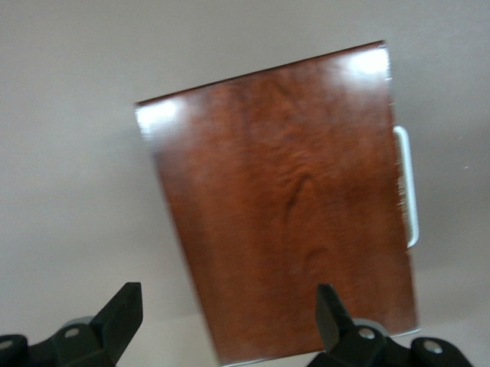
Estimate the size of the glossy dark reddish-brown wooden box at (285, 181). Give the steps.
Actual size ~ 26.6 cm
Edges: (259, 71), (314, 298)
Size in pixels = sqrt((314 - 259)**2 + (298 - 71)**2) = 234 px
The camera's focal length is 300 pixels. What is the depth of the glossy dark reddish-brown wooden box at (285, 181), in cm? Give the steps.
Depth = focal length * actual size / size in pixels = 300 * 26.6 / 234 = 34.1 cm
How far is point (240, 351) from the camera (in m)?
0.379
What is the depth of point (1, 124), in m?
0.528
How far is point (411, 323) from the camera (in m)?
0.361
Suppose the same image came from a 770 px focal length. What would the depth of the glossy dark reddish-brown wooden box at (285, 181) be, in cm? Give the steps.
Depth = focal length * actual size / size in pixels = 770 * 26.6 / 234 = 87.5 cm
